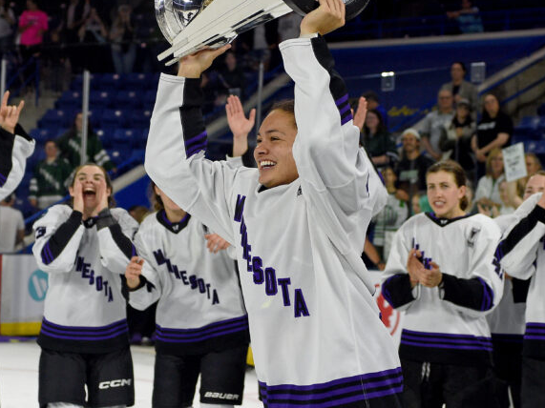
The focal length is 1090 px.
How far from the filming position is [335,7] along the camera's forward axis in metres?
2.40

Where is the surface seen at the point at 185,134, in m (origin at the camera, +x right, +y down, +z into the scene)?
(-0.23, -0.18, 2.90)

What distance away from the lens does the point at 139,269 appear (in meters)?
4.91

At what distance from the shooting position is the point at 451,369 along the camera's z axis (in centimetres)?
467

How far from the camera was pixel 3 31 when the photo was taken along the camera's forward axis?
53.8 feet

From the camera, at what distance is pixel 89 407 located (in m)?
5.11

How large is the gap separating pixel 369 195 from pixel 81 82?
783 cm

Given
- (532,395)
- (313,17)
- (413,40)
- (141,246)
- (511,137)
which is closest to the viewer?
(313,17)

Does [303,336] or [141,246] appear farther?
[141,246]

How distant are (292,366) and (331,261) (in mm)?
274

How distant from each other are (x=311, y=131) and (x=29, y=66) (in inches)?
330

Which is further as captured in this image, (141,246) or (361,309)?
(141,246)

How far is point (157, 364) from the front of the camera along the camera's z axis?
5.28 meters

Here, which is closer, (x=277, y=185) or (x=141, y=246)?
(x=277, y=185)

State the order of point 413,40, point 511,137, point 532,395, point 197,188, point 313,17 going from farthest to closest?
point 413,40 → point 511,137 → point 532,395 → point 197,188 → point 313,17

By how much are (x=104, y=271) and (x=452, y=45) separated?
25.5ft

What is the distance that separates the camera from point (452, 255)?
4.81 metres

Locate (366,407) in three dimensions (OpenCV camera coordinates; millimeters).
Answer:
(224, 482, 2572)

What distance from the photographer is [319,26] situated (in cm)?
245

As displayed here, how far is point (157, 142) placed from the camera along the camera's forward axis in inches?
114

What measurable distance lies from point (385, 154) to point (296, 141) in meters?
5.96

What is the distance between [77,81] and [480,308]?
6327mm

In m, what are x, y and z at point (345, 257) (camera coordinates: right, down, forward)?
(0.18, 0.13, 2.64)
